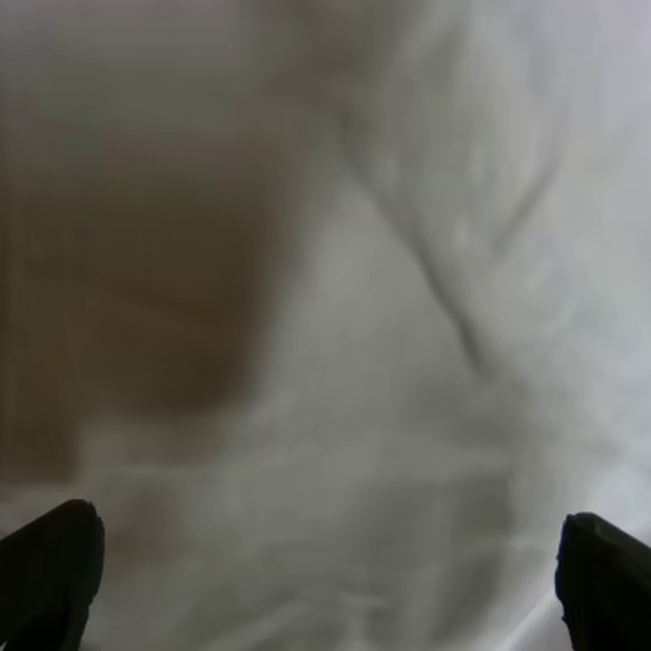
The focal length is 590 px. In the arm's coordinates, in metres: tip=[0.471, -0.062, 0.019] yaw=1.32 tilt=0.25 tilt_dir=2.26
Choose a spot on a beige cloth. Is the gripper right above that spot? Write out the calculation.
Beige cloth: pixel (355, 281)
Where the gripper would land: (311, 462)
Error right in the picture ≈ 0.008 m
Error up in the picture ≈ 0.037 m
Picture right, in the arm's axes = (cos(yaw), sin(yaw)) = (cos(1.32), sin(1.32)) = (0.248, 0.969)
Picture up, in the arm's axes = (-sin(yaw), cos(yaw)) = (-0.969, 0.248)
Move = error right * picture right + error up * picture up = 0.008 * (0.248, 0.969) + 0.037 * (-0.969, 0.248) = (-0.034, 0.017) m
Target = tip + move = (0.471, -0.062) + (-0.034, 0.017) = (0.437, -0.045) m
Length of the move = sqrt((-0.034)^2 + 0.017^2) = 0.038 m
Lined up (within 0.02 m)? 0.038 >= 0.02, so no
